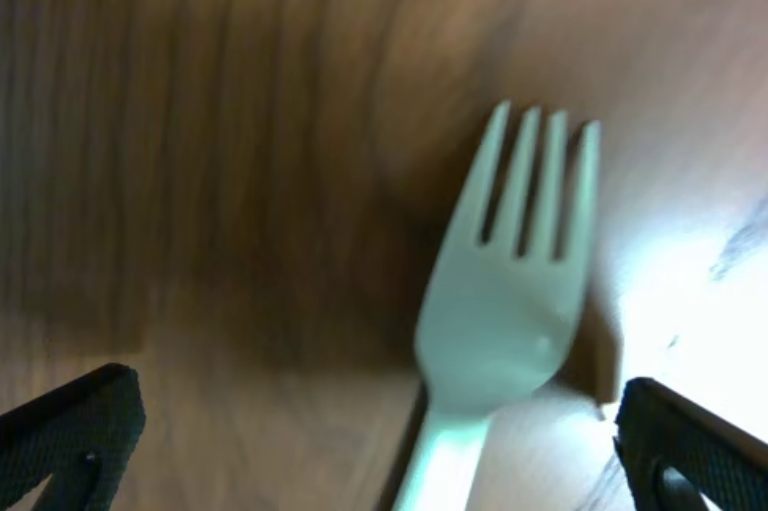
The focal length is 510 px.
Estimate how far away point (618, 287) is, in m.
0.093
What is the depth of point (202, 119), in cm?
9.2
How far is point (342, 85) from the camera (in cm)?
8.8
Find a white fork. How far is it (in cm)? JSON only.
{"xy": [503, 298], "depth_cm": 8.4}
